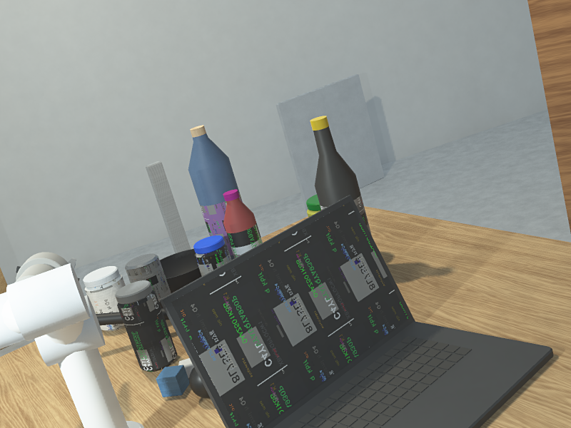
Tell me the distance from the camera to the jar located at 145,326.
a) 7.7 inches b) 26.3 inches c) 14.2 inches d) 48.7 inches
d)
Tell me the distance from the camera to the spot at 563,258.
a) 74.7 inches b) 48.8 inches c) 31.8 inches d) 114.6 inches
b)
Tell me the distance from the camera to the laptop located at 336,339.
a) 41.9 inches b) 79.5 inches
a)
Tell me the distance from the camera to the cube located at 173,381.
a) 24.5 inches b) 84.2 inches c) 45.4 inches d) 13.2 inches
c)
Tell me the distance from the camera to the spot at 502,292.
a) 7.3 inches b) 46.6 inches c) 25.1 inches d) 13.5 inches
b)
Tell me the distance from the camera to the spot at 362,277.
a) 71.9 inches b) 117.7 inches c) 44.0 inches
c)
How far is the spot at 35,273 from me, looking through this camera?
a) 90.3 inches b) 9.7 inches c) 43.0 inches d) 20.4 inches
c)
